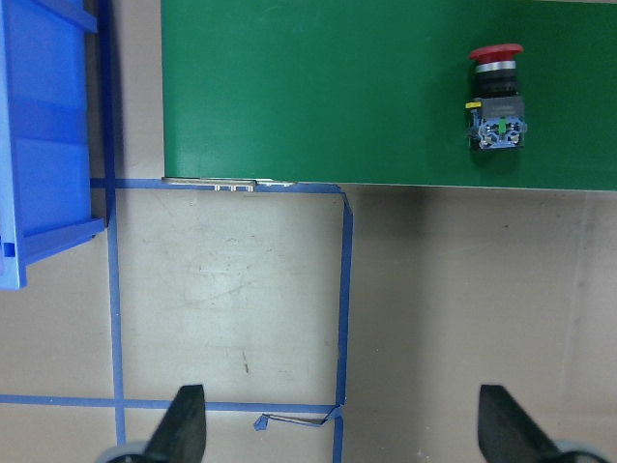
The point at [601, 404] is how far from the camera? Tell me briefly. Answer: The range from the camera to the point at [601, 404] is 48.4 cm.
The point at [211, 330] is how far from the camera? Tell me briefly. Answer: The range from the camera to the point at [211, 330] is 47.4 cm.
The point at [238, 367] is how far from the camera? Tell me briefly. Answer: The range from the camera to the point at [238, 367] is 48.1 cm.
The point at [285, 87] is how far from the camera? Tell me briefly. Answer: The range from the camera to the point at [285, 87] is 36.8 cm.
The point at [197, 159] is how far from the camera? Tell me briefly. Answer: The range from the camera to the point at [197, 159] is 37.6 cm.
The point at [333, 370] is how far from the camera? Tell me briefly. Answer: The range from the camera to the point at [333, 370] is 48.0 cm.
